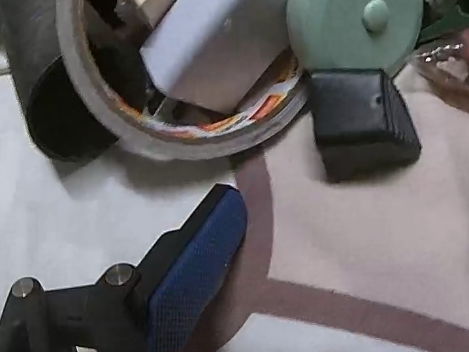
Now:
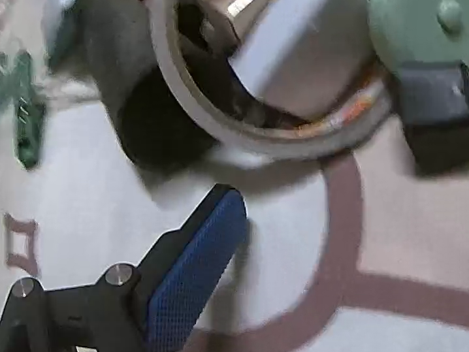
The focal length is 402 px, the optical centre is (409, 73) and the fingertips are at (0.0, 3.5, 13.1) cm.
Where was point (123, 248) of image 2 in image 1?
[39, 243]
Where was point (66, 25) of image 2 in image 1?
out of view
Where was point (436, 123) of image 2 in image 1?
[348, 134]
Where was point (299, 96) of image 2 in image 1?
[209, 90]
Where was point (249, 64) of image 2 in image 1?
[158, 53]
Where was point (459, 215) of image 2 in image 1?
[372, 226]
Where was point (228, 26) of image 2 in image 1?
[139, 11]
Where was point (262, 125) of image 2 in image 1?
[169, 119]
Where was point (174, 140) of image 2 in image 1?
[84, 128]
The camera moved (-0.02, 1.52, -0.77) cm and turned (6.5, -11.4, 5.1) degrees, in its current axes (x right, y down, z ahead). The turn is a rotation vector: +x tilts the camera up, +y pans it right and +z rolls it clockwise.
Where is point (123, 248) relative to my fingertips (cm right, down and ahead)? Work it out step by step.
Same point in image 1: (39, 243)
Lens distortion: too large to triangulate
Depth ≈ 10.2 cm
Right of the camera ≈ -9.8 cm
Down from the camera ≈ 6.0 cm
From the fingertips = (right, down, depth) − fingertips = (-9.8, 6.0, 10.2) − (0.0, 3.5, 13.1) = (-9.8, 2.5, -2.9) cm
Would closing now pinch that exact spot? no
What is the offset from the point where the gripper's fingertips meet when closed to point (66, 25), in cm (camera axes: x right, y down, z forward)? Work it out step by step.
Same point in image 1: out of view, so can't triangulate
Depth ≈ 13.7 cm
Right of the camera ≈ -16.2 cm
Down from the camera ≈ -2.3 cm
From the fingertips = (right, down, depth) − fingertips = (-16.2, -2.3, 13.7) − (0.0, 3.5, 13.1) = (-16.2, -5.8, 0.6) cm
Would closing now pinch that exact spot? no
